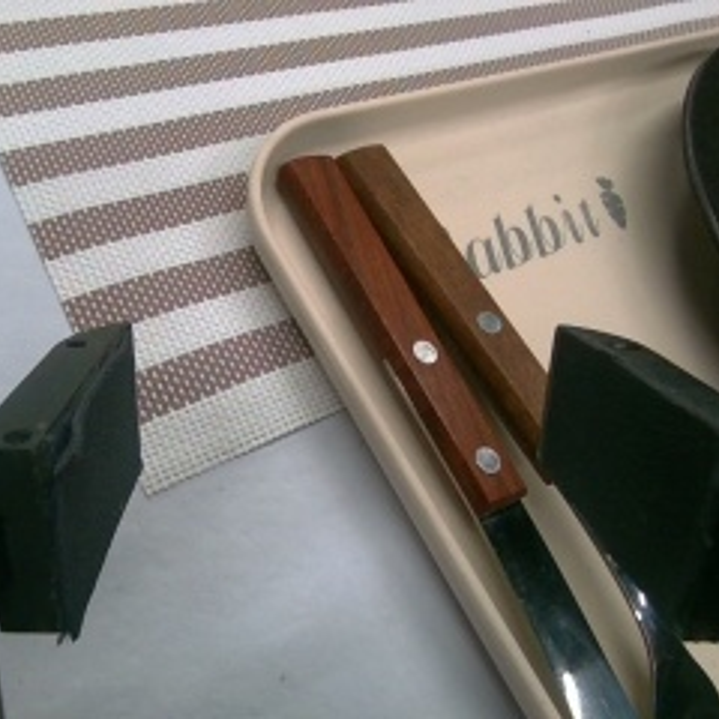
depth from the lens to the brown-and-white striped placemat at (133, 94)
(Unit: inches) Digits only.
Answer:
7.1
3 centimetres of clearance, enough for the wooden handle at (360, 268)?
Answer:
yes
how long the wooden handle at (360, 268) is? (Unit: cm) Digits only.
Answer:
9.8
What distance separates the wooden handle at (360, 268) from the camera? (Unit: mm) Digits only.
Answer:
158
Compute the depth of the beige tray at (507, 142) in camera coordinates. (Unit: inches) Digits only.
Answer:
8.2
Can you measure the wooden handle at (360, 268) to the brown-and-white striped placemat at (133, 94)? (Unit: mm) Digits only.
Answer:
83
